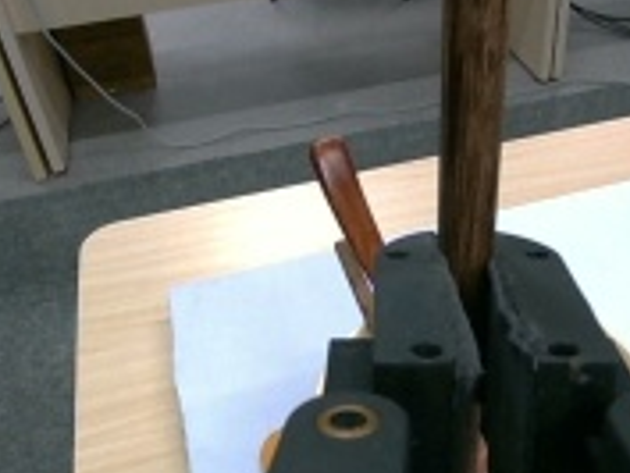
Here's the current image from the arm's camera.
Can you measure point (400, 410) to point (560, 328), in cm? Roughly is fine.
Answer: 2 cm
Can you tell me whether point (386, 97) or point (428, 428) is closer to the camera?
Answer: Point (428, 428)
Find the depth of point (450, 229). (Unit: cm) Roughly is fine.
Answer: 10 cm
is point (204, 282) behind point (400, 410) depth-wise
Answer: Yes
